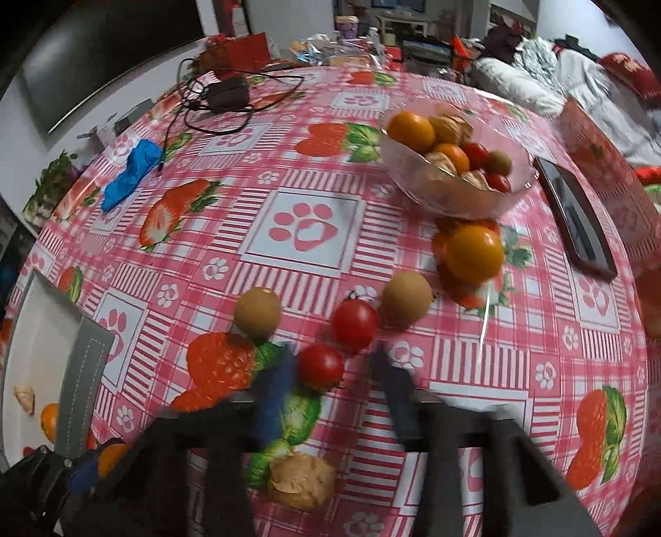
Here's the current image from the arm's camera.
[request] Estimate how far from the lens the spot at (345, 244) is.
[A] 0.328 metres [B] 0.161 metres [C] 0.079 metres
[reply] B
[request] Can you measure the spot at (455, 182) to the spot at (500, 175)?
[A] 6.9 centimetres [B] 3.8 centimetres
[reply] A
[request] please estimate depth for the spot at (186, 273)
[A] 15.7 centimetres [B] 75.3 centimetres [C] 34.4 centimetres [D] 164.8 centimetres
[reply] A
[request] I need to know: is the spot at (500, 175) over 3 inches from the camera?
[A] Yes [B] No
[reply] A
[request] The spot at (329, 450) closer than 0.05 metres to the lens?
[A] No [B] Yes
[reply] A
